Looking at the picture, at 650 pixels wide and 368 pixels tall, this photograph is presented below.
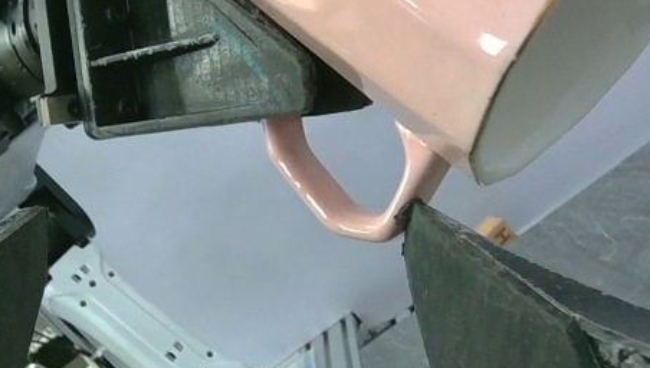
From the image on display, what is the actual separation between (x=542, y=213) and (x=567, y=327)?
69.6cm

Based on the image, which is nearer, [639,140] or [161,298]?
[639,140]

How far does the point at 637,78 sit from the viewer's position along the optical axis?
768 millimetres

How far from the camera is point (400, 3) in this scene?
0.101 meters

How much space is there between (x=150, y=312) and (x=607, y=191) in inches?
18.87

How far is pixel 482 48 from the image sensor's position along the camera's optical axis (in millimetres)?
94

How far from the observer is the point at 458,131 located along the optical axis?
0.106 metres

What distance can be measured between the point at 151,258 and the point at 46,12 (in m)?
0.647

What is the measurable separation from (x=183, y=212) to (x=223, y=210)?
0.052m

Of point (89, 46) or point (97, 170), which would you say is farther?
point (97, 170)

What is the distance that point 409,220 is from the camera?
0.148 metres

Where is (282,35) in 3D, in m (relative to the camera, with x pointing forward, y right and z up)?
(0.151, -0.011, 0.037)

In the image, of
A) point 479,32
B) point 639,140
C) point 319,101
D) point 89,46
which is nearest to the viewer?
point 479,32

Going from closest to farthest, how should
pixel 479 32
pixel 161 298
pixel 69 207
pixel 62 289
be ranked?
pixel 479 32, pixel 62 289, pixel 69 207, pixel 161 298

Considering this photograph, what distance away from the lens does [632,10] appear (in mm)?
118

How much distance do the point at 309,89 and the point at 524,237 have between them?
2.042 ft

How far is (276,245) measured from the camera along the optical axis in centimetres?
80.8

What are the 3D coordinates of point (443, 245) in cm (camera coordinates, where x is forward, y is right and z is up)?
(12.7, 2.3, -1.2)

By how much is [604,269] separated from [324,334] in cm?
37.1

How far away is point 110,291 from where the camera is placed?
51.4 centimetres

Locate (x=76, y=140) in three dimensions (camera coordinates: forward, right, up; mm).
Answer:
(748, -313, 55)

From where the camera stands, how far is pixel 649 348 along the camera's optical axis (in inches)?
2.87

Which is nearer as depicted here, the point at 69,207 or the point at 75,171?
the point at 69,207
